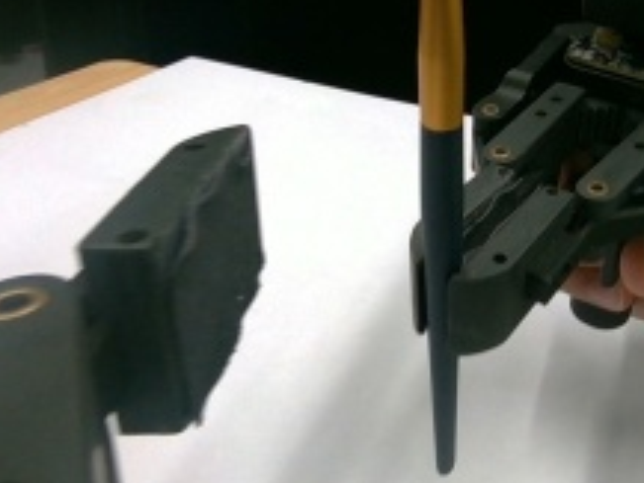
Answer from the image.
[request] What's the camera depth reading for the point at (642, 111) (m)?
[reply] 0.176 metres
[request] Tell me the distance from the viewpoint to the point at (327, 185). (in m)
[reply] 0.439 metres
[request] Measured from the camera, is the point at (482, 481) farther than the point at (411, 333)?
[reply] No
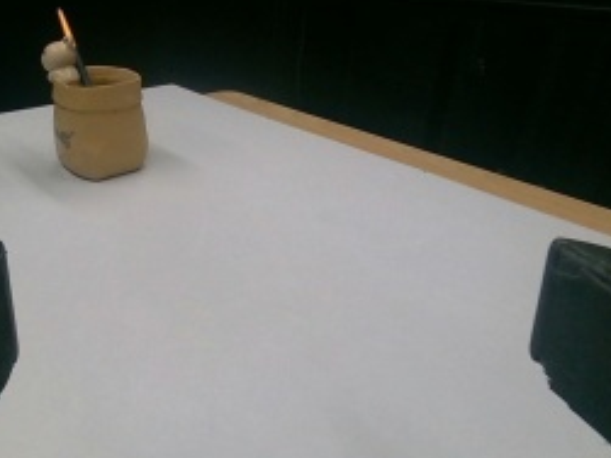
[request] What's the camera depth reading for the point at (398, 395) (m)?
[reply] 0.242 metres
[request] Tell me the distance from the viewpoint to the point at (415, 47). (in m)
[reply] 1.525 metres
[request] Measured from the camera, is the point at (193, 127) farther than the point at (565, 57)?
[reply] No
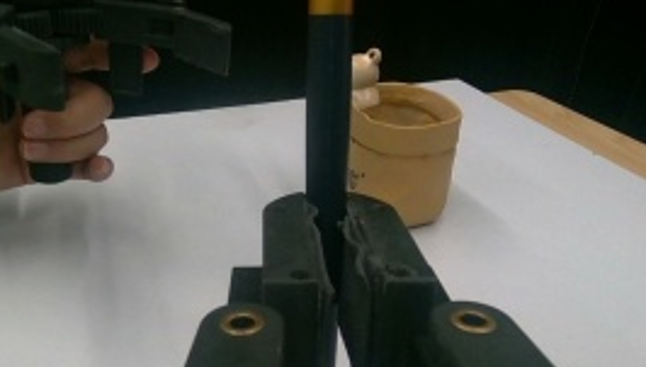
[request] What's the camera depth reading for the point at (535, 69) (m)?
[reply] 1.425 metres
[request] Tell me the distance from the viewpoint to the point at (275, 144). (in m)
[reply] 0.456 metres
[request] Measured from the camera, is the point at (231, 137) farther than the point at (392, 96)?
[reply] Yes
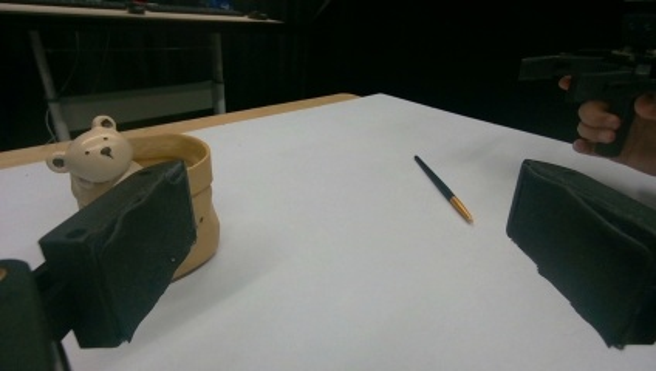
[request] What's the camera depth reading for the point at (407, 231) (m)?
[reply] 0.293 metres
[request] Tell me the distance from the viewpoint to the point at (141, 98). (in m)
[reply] 1.682 metres
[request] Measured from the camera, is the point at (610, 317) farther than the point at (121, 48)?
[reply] No
